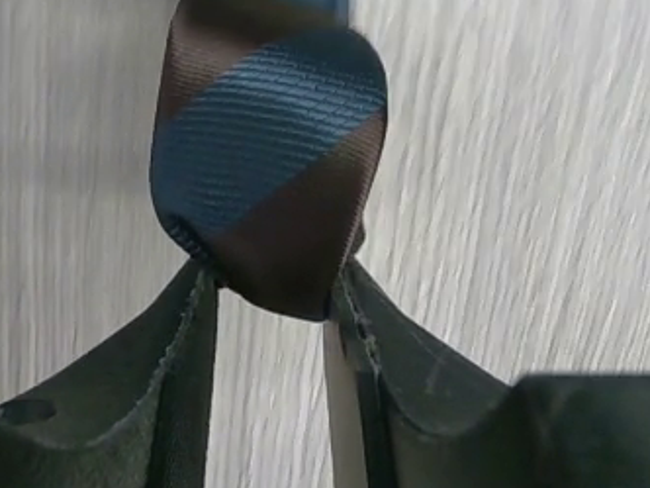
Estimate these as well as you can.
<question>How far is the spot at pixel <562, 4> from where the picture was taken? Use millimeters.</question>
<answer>193 millimeters from the camera.</answer>
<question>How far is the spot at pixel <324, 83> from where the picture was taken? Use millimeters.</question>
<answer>124 millimeters from the camera.</answer>
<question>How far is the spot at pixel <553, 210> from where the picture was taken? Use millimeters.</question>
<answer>215 millimeters from the camera.</answer>
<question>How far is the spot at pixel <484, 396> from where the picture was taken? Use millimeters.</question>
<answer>82 millimeters from the camera.</answer>
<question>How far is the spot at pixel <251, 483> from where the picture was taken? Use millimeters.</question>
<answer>237 millimeters from the camera.</answer>
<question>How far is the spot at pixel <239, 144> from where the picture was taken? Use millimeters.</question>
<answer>126 millimeters from the camera.</answer>
